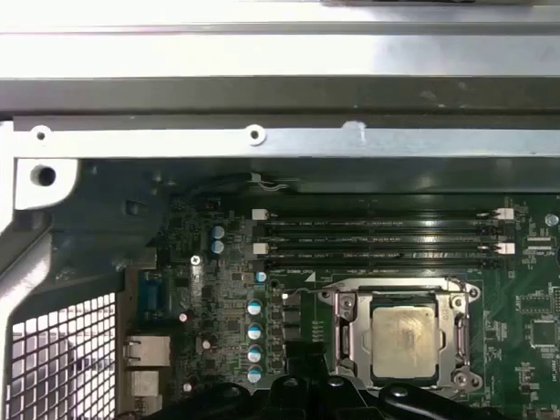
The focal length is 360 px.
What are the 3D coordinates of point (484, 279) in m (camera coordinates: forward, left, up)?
(0.228, -0.131, -0.045)

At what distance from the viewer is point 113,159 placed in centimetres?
8.6

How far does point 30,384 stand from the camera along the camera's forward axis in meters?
0.125

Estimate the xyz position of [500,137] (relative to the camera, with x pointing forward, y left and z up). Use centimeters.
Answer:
(8.4, -5.1, 1.7)

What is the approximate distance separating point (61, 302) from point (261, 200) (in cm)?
12.4

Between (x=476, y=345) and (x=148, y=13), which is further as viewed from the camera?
(x=148, y=13)

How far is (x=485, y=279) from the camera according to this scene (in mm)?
228

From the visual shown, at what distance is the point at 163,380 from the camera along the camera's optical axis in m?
0.208

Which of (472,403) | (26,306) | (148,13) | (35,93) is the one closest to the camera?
(35,93)

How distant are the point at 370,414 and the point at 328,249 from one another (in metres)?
0.140

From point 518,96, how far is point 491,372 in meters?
0.206

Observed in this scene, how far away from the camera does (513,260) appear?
0.750 feet

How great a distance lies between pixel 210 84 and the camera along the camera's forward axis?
3.29 inches

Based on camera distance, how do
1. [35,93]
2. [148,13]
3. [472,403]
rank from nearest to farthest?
[35,93] < [472,403] < [148,13]

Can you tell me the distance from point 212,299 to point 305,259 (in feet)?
0.209

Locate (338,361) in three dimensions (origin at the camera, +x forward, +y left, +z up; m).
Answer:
(0.221, -0.036, -0.093)

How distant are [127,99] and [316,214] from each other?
0.527 ft

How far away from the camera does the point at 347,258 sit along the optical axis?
0.228 metres

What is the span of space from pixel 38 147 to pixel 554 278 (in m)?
0.279

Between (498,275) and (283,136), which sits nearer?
(283,136)

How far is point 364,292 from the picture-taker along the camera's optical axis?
22.2 cm

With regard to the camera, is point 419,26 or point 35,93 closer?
point 35,93

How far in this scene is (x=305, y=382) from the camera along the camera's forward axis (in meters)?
0.113
